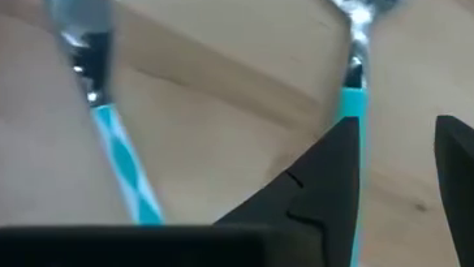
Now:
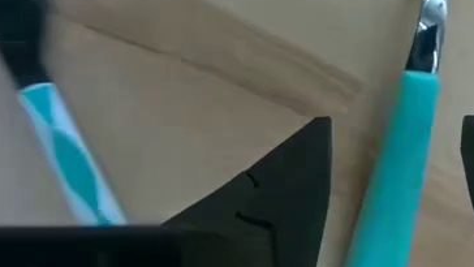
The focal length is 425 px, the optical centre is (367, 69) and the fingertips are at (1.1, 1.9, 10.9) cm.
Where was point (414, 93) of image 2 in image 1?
[351, 102]
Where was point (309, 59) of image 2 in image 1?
[275, 82]
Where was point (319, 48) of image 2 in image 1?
[282, 75]
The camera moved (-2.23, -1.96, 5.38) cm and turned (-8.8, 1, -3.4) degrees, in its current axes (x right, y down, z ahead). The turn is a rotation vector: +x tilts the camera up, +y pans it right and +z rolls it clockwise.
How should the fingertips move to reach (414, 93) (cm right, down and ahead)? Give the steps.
Match in image 1: (351, 102)
Lens distortion: small
Corrected for the turn = (351, 102) rotated by (8.8, -1, 3.4) degrees = (344, 35)
Parallax in x = 344 - 414 = -70 px
Pixels from centre = 344 - 367 = -23 px
Depth = (focal length * move right - pixels from centre * move ahead) / parallax = (425 * (-2.23) - (-23) * 5.38) / (-70) = (-947.75 - (-123.74)) / (-70) = -824.01 / (-70) = 11.8 cm
Right of the camera = (x - centre x) * depth / focal length = (414 - 367) * 11.8 / 425 = 1.3 cm
Down from the camera = (y - centre y) * depth / focal length = (93 - 69) * 11.8 / 425 = 0.7 cm
Offset = (right, down, depth) - fingertips = (1.3, 0.7, 11.8) - (1.1, 1.9, 10.9) = (0.2, -1.2, 0.9) cm
If I closed now, would that point be between the fingertips? maybe
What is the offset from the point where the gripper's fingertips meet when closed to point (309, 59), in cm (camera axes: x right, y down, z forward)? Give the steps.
Match in image 1: (275, 82)
Lens distortion: small
Corrected for the turn = (275, 82) rotated by (8.8, -1, 3.4) degrees = (268, 11)
Parallax in y = 11 - 59 = -48 px
Pixels from centre = 11 - 69 = -58 px
Depth = (focal length * move down - pixels from centre * move ahead) / parallax = (425 * (-1.96) - (-58) * 5.38) / (-48) = (-833 - (-312.04)) / (-48) = -520.96 / (-48) = 10.9 cm
Right of the camera = (x - centre x) * depth / focal length = (309 - 367) * 10.9 / 425 = -1.5 cm
Down from the camera = (y - centre y) * depth / focal length = (59 - 69) * 10.9 / 425 = -0.3 cm
Offset = (right, down, depth) - fingertips = (-1.5, -0.3, 10.9) - (1.1, 1.9, 10.9) = (-2.6, -2.2, 0.0) cm
If I closed now, would that point be between the fingertips? no
